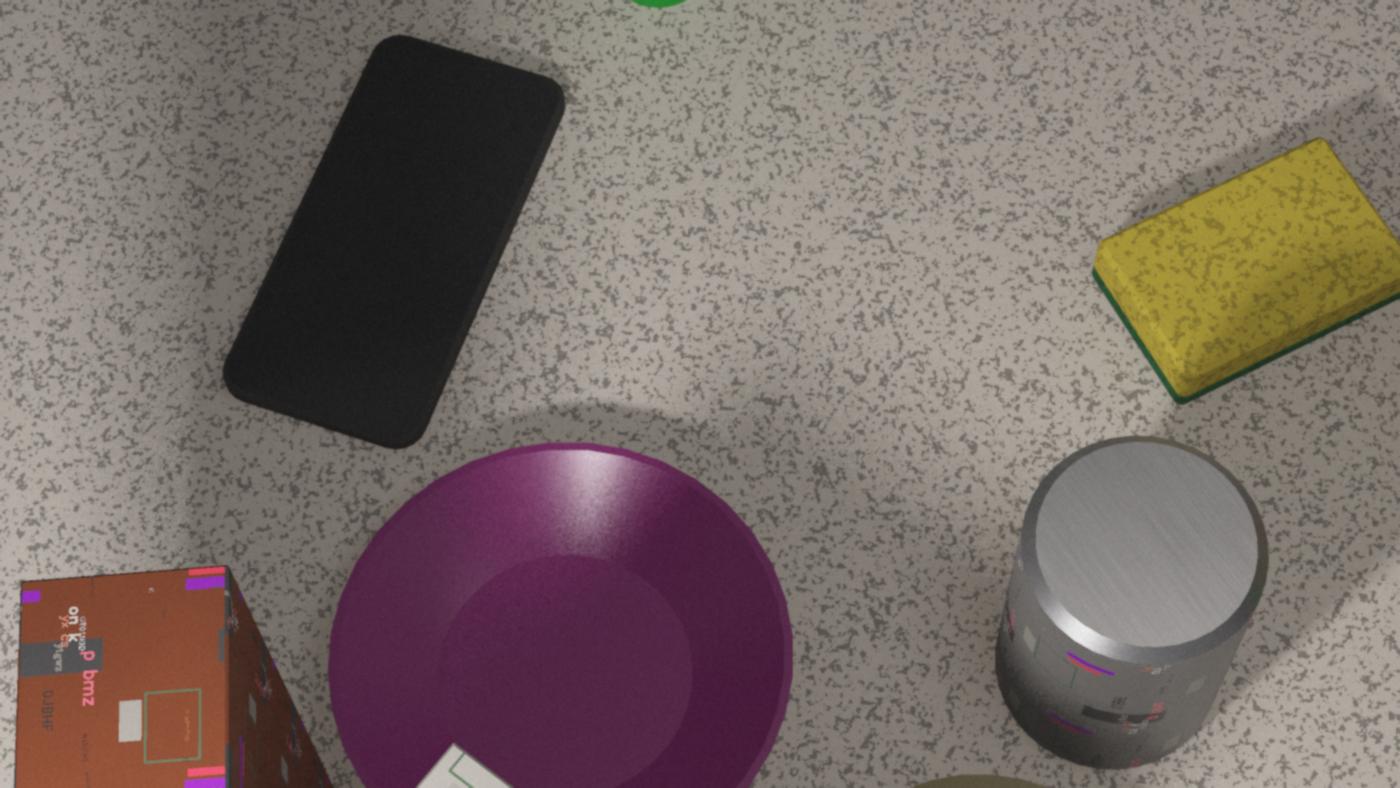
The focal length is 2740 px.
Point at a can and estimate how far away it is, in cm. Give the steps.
Position in the image: (1128, 600)
Endpoints: (1015, 558), (1238, 647)
Span in pixels = √((1238 − 1015)² + (647 − 558)²) = 240 px
Actual span ≈ 7.1 cm
Distance = focal length × actual span / span in pixels = 2740 × 7.1 / 240 = 81.1 cm
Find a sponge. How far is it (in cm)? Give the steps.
Position in the image: (1249, 270)
Endpoints: (1127, 329), (1374, 208)
Span in pixels = √((1374 − 1127)² + (329 − 208)²) = 275 px
Actual span ≈ 9.7 cm
Distance = focal length × actual span / span in pixels = 2740 × 9.7 / 275 = 96.6 cm
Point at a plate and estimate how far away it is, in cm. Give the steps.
Position in the image: (563, 629)
Endpoints: (335, 615), (788, 615)
Span in pixels = 788 − 335 = 453 px
Actual span ≈ 15.0 cm
Distance = focal length × actual span / span in pixels = 2740 × 15.0 / 453 = 90.7 cm
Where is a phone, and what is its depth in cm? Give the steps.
Position in the image: (395, 242)
Endpoints: (302, 198), (490, 280)
Span in pixels = √((490 − 302)² + (280 − 198)²) = 205 px
Actual span ≈ 7.7 cm
Distance = focal length × actual span / span in pixels = 2740 × 7.7 / 205 = 102.9 cm
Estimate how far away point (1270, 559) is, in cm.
93.1
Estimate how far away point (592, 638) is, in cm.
92.0
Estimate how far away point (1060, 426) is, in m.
0.954
